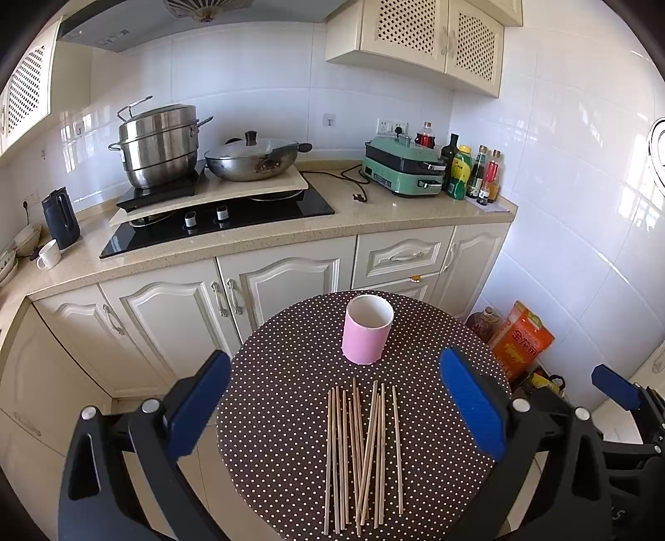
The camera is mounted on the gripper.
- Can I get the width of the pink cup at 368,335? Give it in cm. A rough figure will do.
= 8
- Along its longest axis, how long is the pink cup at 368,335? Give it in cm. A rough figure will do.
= 13
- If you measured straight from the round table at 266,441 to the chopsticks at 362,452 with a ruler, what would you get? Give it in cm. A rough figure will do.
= 15
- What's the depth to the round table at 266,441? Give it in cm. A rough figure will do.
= 34
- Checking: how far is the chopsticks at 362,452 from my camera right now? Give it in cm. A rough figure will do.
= 33
